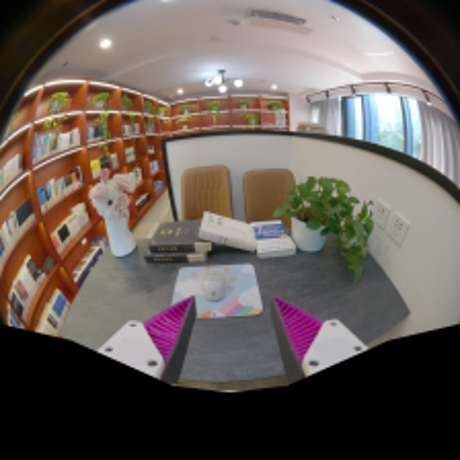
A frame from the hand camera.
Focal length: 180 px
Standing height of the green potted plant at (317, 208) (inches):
11
